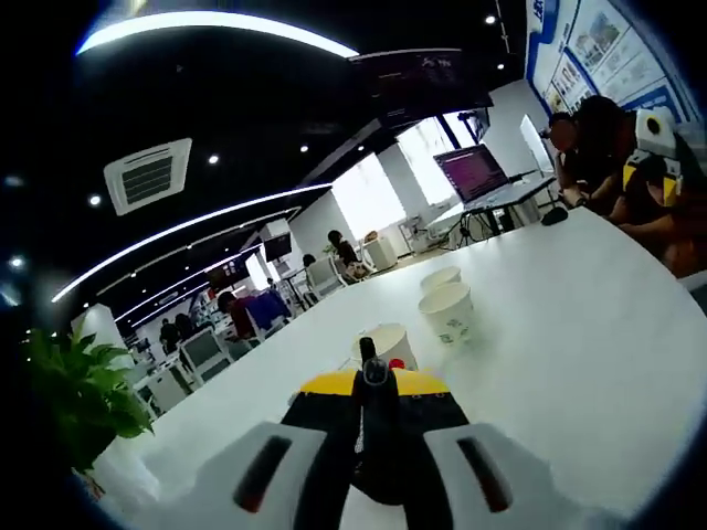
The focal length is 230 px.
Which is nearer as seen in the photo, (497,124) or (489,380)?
(489,380)

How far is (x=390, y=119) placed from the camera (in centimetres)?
70.9

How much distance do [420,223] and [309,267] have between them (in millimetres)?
2587

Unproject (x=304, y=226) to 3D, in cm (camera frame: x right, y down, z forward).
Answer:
(-159.9, -106.4, 563.3)

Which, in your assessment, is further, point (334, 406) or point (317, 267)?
point (317, 267)

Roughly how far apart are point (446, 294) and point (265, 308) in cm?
230.9

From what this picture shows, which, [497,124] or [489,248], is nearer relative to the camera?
[489,248]

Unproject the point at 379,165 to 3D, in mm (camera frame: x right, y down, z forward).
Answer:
(248, -2317, 4826)

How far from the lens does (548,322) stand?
0.754ft

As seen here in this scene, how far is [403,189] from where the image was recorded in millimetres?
4786

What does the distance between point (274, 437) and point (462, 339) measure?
258mm

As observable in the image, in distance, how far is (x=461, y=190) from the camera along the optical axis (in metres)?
0.795

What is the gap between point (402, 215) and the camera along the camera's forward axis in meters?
4.964

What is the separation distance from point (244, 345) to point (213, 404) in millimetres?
2172

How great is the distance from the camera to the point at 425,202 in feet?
15.271

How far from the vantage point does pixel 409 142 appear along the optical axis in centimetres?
435.3

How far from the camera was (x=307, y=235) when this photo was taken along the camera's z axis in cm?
564.6

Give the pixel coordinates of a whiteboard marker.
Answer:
(368, 351)
